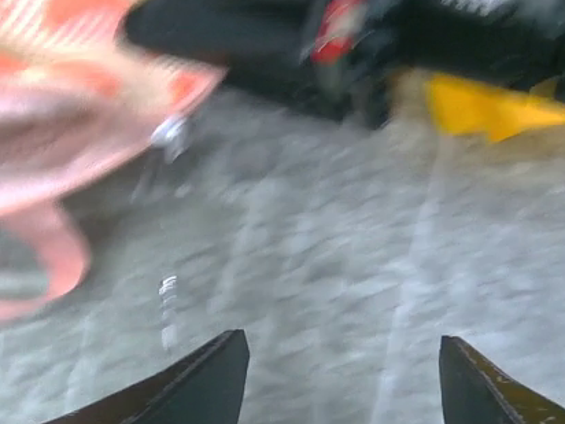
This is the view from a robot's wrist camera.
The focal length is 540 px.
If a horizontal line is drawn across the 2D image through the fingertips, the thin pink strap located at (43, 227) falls above it.
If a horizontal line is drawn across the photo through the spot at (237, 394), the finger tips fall above it.
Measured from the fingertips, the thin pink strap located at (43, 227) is 144 millimeters away.
